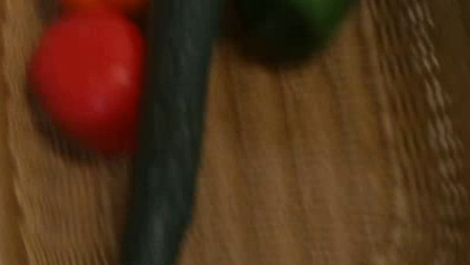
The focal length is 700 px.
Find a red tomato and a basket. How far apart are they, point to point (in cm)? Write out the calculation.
Red tomato: at (88, 58), depth ≈ 37.0 cm
Basket: at (362, 172), depth ≈ 39.0 cm
Difference in the image plane ≈ 16.1 cm
Depth difference = 39.0 - 37.0 = 2.0 cm
Distance = √(difference in the image plane² + depth difference²) = √(16.1² + 2.0²) = 16.2 cm
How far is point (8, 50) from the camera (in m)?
0.40
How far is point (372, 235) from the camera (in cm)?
38.1
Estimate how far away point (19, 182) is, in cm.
38.9
